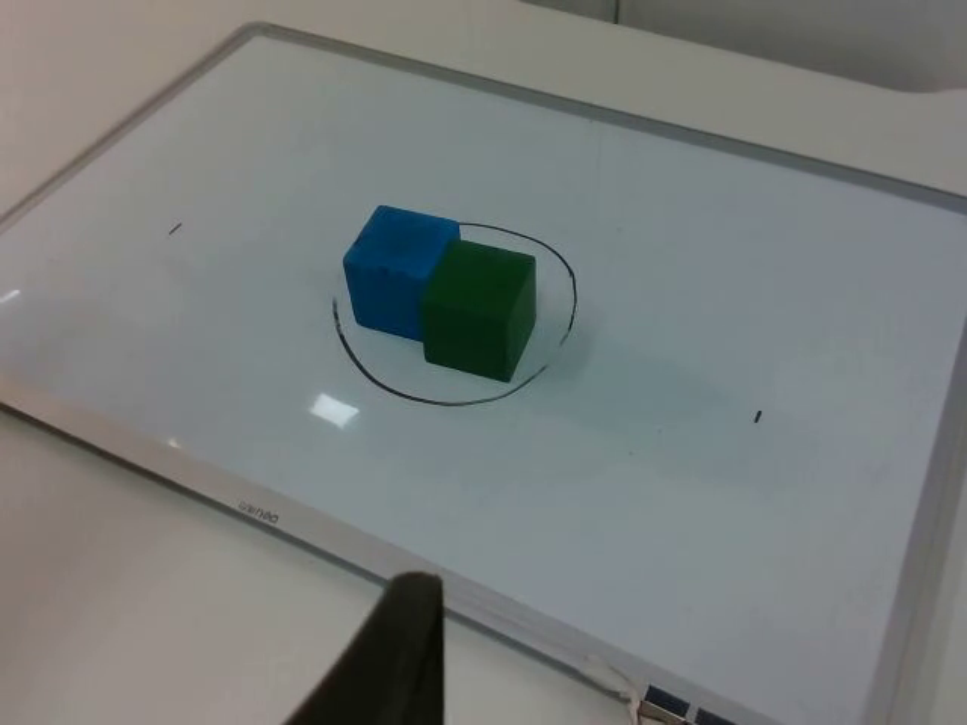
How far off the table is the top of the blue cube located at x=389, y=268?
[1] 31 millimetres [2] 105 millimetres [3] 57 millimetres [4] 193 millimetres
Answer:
3
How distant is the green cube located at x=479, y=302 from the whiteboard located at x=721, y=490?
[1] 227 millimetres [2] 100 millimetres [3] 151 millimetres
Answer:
3
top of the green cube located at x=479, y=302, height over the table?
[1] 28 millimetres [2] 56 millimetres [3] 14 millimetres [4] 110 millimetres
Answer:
2
